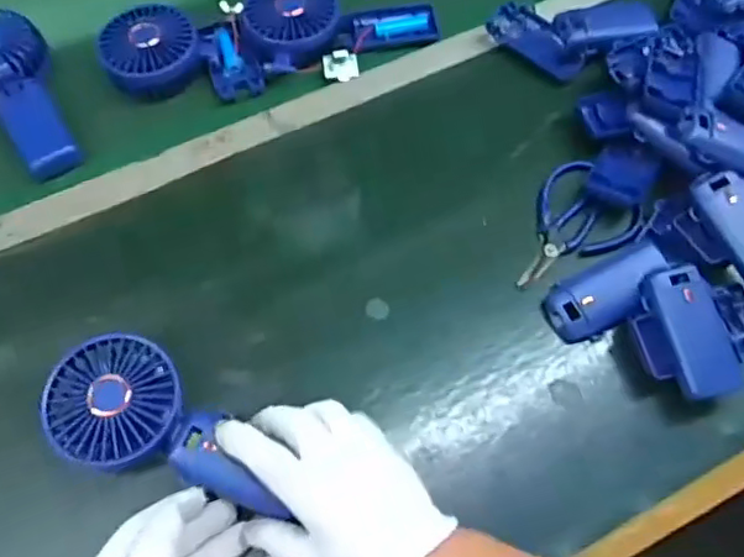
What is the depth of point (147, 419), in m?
0.446
